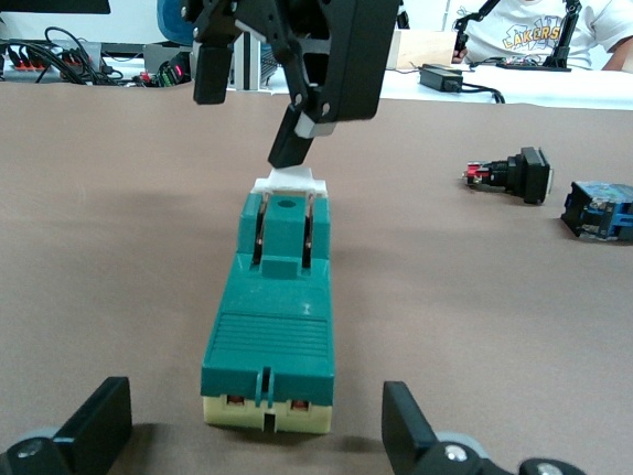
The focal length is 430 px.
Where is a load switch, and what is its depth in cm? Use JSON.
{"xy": [269, 326], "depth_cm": 15.0}
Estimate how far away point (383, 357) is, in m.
0.18
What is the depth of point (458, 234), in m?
0.29
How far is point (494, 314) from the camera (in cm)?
21.1
